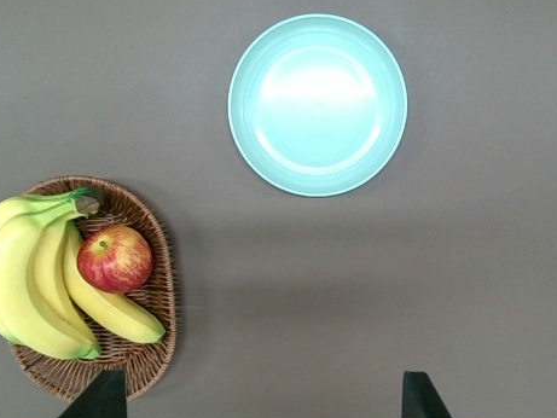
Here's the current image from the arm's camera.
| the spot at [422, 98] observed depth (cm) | 53.1 |
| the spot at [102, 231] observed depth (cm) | 52.2 |
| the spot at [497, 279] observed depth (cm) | 55.8 |
